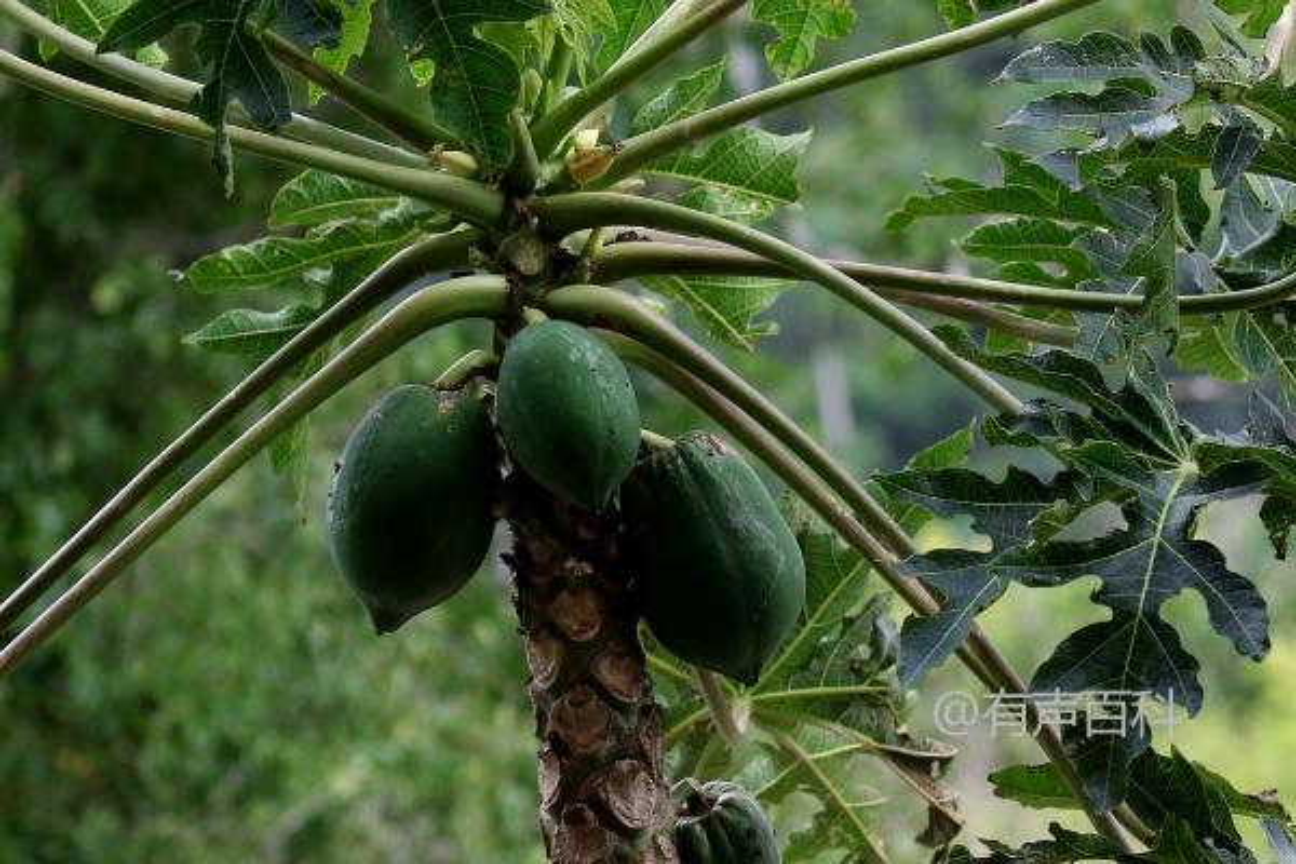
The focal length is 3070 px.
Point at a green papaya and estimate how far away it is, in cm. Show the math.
Pixel: (413, 502)
Opposite edges: (381, 631), (441, 392)
Span in pixels = √((441 - 381)² + (631 - 392)²) = 246 px
Physical span ≈ 18.0 cm
Depth = focal length · physical span / span in pixels = 3070 · 18.0 / 246 = 224.6 cm
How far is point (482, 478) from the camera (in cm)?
225.6
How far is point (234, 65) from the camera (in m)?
2.17
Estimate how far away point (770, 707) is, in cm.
266.6
